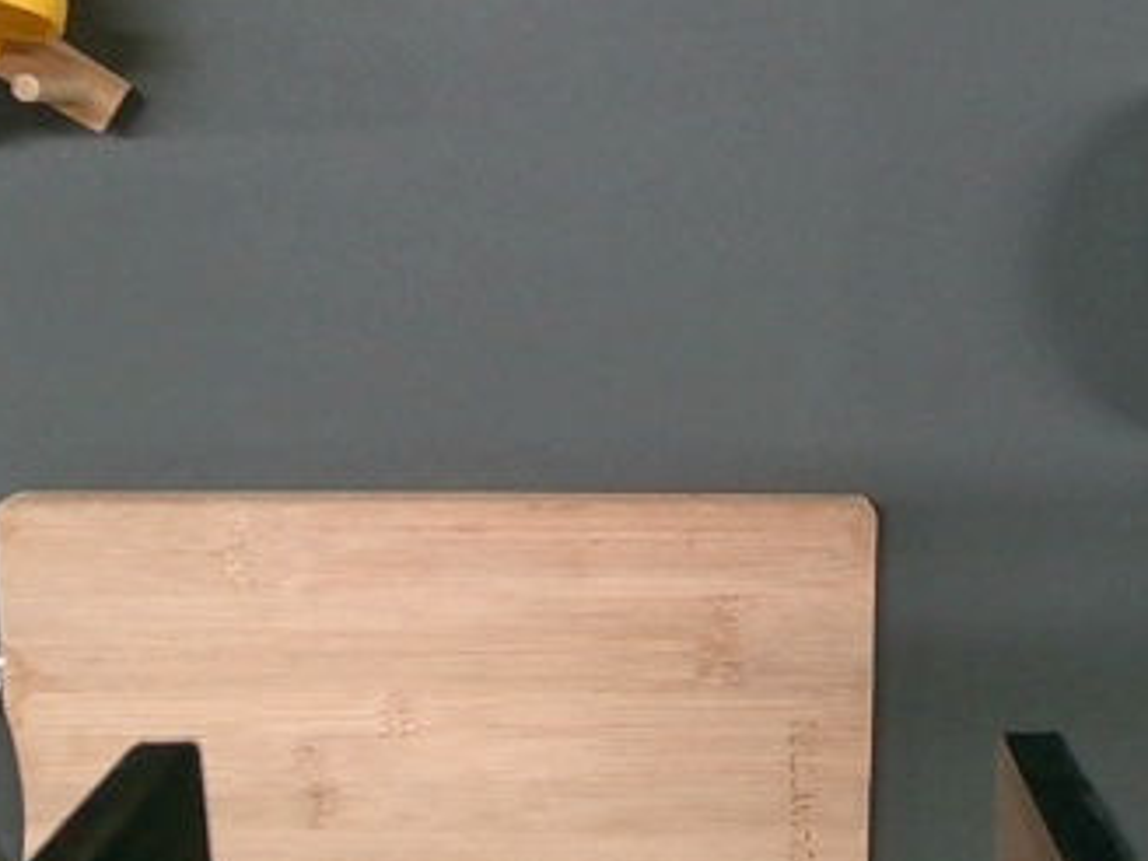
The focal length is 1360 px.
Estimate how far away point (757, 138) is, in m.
0.50
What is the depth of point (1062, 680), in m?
0.53
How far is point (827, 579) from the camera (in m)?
0.51
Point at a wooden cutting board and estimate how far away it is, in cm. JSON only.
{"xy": [537, 743], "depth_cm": 51.8}
